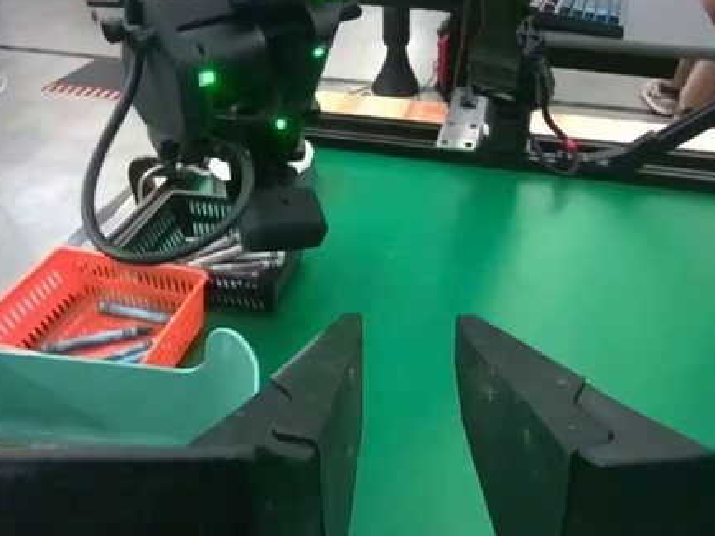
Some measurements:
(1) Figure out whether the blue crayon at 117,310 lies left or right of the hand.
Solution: Left.
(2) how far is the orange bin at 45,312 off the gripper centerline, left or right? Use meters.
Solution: 0.284 m left.
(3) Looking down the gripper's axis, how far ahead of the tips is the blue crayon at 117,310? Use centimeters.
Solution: Approximately 32.7 cm.
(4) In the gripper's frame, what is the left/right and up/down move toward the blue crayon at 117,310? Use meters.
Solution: 0.229 m left and 0.162 m down.
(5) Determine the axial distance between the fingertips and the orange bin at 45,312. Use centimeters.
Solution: Approximately 31.0 cm.
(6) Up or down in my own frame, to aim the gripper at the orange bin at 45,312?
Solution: Down.
